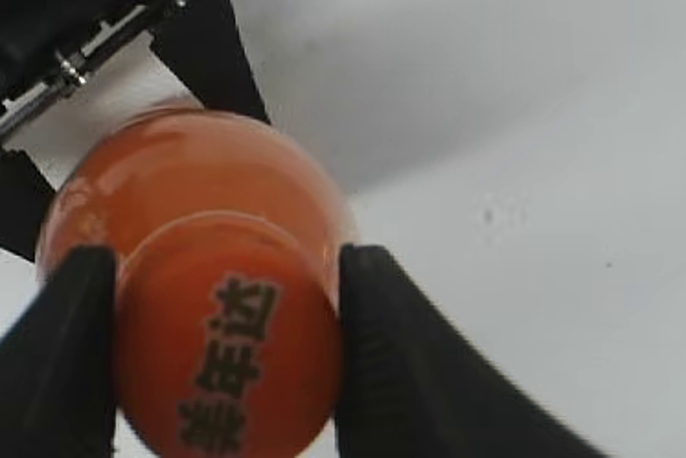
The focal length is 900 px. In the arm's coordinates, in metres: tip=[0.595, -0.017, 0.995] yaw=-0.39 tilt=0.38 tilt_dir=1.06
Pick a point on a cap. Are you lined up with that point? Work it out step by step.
Cap: pixel (227, 357)
Going straight down, the gripper lands at: (231, 319)
Gap right in the image ≈ -0.001 m
Gap up in the image ≈ -0.002 m
Image right, in the arm's axes = (cos(yaw), sin(yaw)) = (cos(-0.39), sin(-0.39)) = (0.925, -0.380)
Image up, in the arm's axes = (-sin(yaw), cos(yaw)) = (0.380, 0.925)
Move = gap right * image right + gap up * image up = -0.001 * (0.925, -0.380) + (-0.002) * (0.380, 0.925) = (-0.002, -0.001) m
New position = tip + move = (0.595, -0.017) + (-0.002, -0.001) = (0.593, -0.018) m
Length of the move = sqrt((-0.002)^2 + (-0.001)^2) = 0.002 m
Lined up (within 0.02 m)? 0.002 < 0.02, so yes
